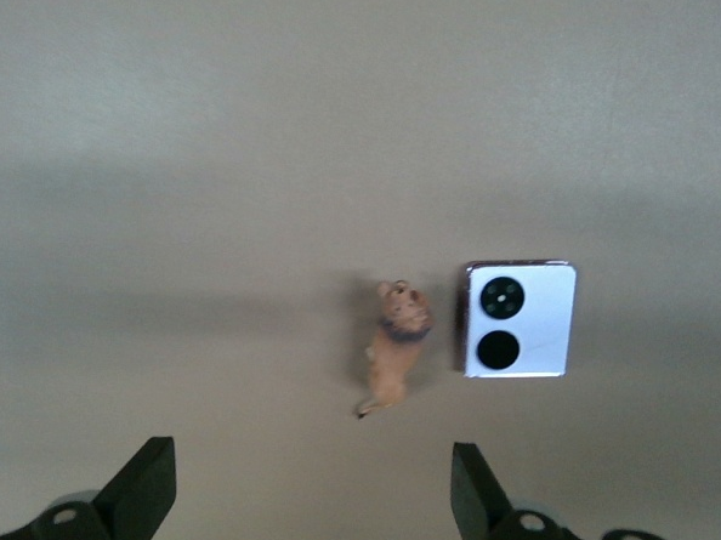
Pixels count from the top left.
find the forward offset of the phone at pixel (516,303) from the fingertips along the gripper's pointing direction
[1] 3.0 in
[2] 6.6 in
2
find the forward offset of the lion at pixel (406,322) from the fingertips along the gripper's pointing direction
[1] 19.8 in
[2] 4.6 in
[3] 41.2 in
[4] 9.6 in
2
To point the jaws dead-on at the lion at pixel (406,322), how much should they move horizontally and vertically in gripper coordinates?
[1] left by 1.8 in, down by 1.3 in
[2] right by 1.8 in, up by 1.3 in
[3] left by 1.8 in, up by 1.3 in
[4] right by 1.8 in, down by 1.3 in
2
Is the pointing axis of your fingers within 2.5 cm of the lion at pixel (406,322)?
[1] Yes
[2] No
2
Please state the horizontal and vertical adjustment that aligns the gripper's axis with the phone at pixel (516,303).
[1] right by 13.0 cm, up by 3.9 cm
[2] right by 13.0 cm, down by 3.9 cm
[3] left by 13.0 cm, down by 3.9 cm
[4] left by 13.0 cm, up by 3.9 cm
1
